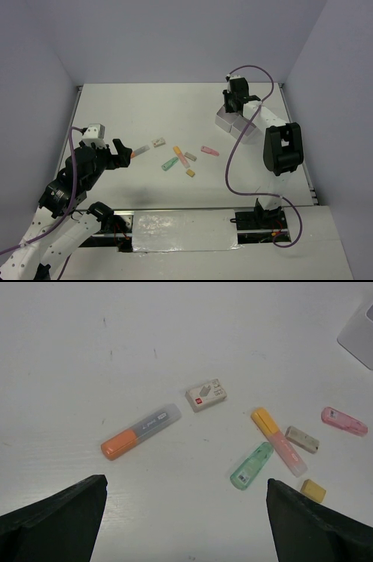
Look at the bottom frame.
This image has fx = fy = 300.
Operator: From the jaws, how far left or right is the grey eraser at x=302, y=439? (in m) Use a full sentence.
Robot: The lateral move that lines the hand up with the grey eraser at x=302, y=439 is 0.167m right.
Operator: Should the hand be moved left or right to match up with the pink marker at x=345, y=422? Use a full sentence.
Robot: To bring the tool in line with the pink marker at x=345, y=422, nudge it right.
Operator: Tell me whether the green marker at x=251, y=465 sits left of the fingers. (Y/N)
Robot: N
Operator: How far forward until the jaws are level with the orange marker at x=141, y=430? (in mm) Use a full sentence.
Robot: Counting only the direction the gripper points, the orange marker at x=141, y=430 is ahead of the jaw tips by 186mm.
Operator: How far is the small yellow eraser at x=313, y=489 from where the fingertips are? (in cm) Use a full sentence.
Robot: The distance from the fingertips to the small yellow eraser at x=313, y=489 is 33.8cm.
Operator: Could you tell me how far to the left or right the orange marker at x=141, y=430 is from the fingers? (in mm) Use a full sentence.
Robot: The left-right offset of the orange marker at x=141, y=430 with respect to the end effector is 68mm left.
